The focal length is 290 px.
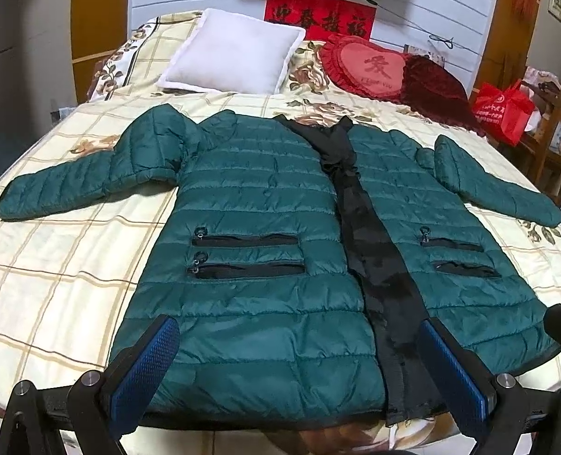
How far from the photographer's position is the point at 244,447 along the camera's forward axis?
0.534 feet

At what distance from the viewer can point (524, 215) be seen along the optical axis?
447 mm

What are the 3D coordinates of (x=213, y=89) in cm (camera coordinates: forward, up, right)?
(81.2, 43.8, -21.6)

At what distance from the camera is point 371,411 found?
0.537ft

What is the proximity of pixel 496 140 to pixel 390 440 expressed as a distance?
1.446 meters

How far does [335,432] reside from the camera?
0.173 m

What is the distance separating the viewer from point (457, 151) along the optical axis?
1.613 ft

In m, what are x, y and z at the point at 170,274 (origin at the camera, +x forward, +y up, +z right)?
(0.249, -0.042, -0.103)

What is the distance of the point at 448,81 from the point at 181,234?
1472 millimetres

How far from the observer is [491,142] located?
1.060 meters

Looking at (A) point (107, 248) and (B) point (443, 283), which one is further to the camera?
(A) point (107, 248)

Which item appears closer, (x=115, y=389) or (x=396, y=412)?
(x=115, y=389)

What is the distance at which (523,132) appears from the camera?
3.169 ft

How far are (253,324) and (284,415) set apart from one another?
74 millimetres

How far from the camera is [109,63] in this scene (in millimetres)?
777

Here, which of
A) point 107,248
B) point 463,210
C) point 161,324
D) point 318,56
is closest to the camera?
point 161,324

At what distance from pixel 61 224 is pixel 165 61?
2.625 feet

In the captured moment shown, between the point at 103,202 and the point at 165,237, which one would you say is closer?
the point at 165,237

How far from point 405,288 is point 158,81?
35.80 inches

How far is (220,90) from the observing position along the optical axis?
0.817 metres

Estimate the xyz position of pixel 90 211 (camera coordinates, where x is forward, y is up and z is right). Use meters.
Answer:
(0.345, 0.027, -0.275)

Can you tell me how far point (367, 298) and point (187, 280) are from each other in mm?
160

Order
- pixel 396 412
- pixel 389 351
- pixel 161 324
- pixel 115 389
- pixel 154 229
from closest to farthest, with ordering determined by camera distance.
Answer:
pixel 115 389
pixel 161 324
pixel 396 412
pixel 389 351
pixel 154 229
